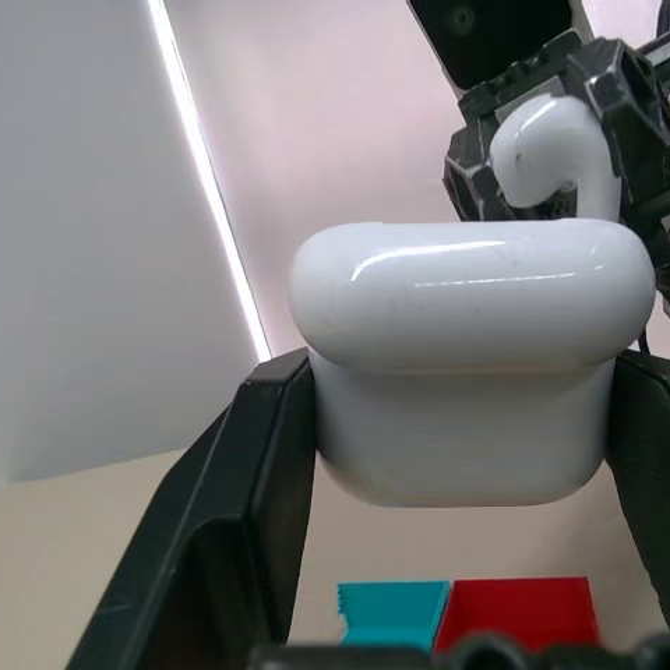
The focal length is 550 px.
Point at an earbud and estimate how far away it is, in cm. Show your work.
Pixel: (552, 145)
Endpoints: (489, 145), (610, 160)
Apparent size = √((610 − 489)² + (160 − 145)²) = 122 px
Real size ≈ 2.8 cm
Distance = focal length × real size / apparent size = 550 × 2.8 / 122 = 12.6 cm
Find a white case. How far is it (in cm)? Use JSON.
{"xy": [469, 370], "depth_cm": 7.9}
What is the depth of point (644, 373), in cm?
8.3
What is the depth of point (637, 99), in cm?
11.8
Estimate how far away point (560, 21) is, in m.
0.151
